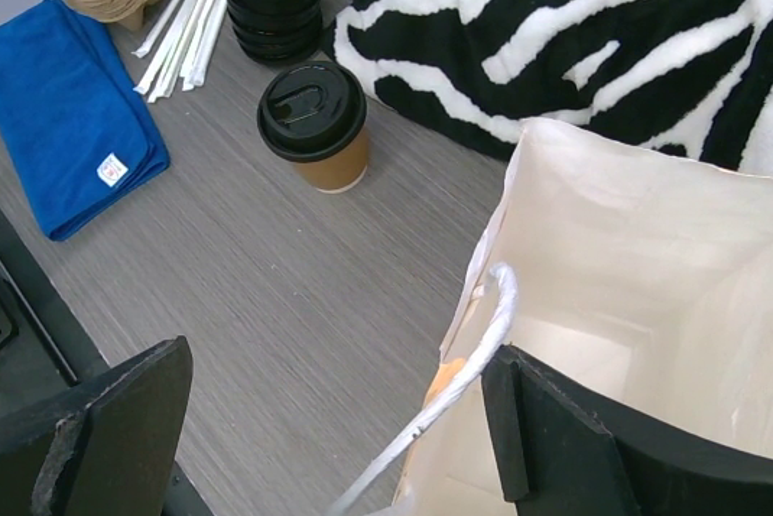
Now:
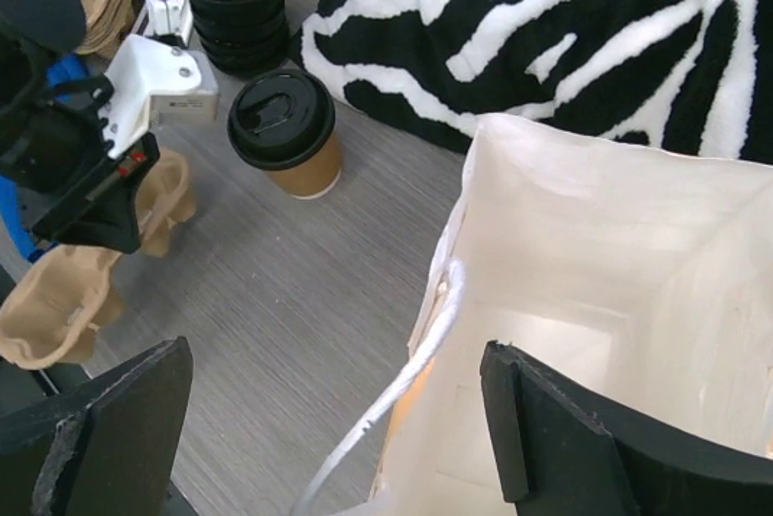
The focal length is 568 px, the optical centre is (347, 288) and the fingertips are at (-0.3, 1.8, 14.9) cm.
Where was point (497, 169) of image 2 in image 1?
[539, 175]
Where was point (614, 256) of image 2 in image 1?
[647, 270]
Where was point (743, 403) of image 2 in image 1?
out of view
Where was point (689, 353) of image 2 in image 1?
[720, 373]
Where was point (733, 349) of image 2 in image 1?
[770, 372]
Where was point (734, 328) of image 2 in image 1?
out of view
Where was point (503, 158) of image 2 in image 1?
[546, 164]
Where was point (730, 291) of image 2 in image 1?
[770, 313]
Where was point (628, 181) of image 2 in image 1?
[672, 195]
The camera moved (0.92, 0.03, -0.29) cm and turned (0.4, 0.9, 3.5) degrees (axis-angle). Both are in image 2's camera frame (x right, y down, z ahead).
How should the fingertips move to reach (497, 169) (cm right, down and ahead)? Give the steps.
In image 1: (539, 175)
Lens distortion: small
Without the rotation = (539, 175) rotated by (-0.4, -0.9, -3.5) degrees = (522, 169)
Disparity in x = 522 - 497 = 25 px
Pixels from centre = 522 - 347 = 175 px
Depth = (focal length · move right - pixels from centre · move ahead) / disparity = (568 · 0.92 - 175 · (-0.29)) / 25 = (522.56 - (-50.75)) / 25 = 573.31 / 25 = 22.9 cm
Right of the camera = (x - centre x) · depth / focal length = (497 - 347) · 22.9 / 568 = 6.0 cm
Down from the camera = (y - centre y) · depth / focal length = (169 - 288) · 22.9 / 568 = -4.8 cm
From the fingertips = (right, down, depth) - fingertips = (6.0, -4.8, 22.9) - (-0.3, 1.8, 14.9) = (6.3, -6.6, 8.0) cm
Between the fingers? no
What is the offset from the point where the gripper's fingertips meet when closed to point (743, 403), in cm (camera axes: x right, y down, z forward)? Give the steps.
In image 1: out of view, so can't triangulate
Estimated depth ≈ 19.9 cm
Right of the camera ≈ 14.1 cm
Down from the camera ≈ 4.1 cm
From the fingertips = (right, down, depth) - fingertips = (14.1, 4.1, 19.9) - (-0.3, 1.8, 14.9) = (14.4, 2.3, 5.0) cm
Between the fingers? no
